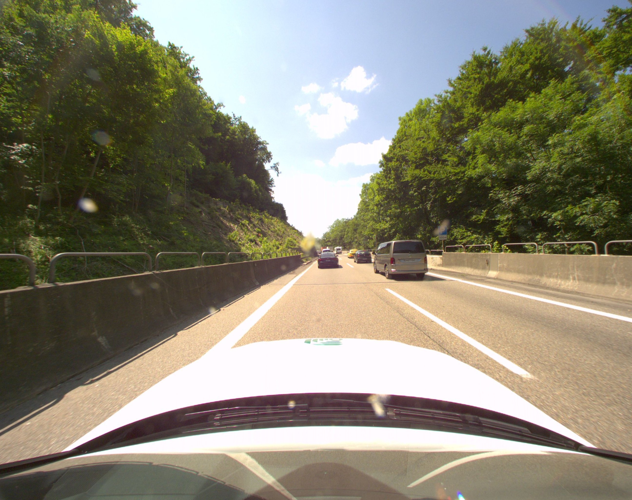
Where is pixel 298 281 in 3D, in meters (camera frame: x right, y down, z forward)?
(-1.13, 1.68, 12.20)

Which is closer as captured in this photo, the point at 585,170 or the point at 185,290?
the point at 185,290

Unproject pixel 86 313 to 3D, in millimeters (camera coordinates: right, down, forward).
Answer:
(-3313, 912, 3352)

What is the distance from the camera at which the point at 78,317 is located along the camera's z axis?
320 cm

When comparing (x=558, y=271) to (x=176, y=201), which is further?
(x=176, y=201)

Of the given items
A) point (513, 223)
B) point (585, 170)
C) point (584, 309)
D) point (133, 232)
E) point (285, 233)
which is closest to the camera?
point (584, 309)

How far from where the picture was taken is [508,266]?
10.1 metres

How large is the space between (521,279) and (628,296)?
3.28 meters

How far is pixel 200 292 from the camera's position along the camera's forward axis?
6.40 meters

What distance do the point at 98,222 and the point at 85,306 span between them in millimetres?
23237

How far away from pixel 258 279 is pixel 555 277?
38.2ft

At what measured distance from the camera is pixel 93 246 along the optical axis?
654 inches

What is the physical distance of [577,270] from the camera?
24.2ft

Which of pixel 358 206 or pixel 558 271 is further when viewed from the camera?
pixel 358 206

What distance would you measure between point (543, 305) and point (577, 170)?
11192 millimetres

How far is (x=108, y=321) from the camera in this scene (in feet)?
12.0

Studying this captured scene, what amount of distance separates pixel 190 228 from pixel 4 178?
1434cm

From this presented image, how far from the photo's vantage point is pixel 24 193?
60.2 feet

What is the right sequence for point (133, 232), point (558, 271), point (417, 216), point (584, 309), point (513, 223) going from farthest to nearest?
point (417, 216), point (133, 232), point (513, 223), point (558, 271), point (584, 309)

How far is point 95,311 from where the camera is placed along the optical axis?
347cm

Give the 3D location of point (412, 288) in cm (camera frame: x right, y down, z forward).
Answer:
(348, 151, 899)

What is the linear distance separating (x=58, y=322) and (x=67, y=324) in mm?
114

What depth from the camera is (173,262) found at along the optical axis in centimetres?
1908
